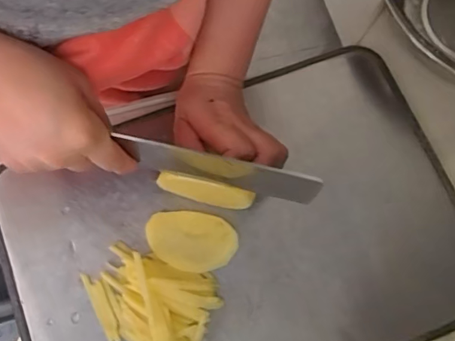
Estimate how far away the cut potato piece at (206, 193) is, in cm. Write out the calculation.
Edges: (156, 180), (253, 203)
Physical span ≈ 9.0 cm
Span in pixels = √((253 - 156)² + (203 - 180)²) = 100 px
Focal length ≈ 460 px
Distance from the camera = focal length · physical span / span in pixels = 460 · 9.0 / 100 = 41.4 cm
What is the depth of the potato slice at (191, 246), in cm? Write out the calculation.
Edges: (145, 233), (238, 245)
Physical span ≈ 8.8 cm
Span in pixels = √((238 - 145)² + (245 - 233)²) = 94 px
Distance from the camera = focal length · physical span / span in pixels = 460 · 8.8 / 94 = 43.1 cm
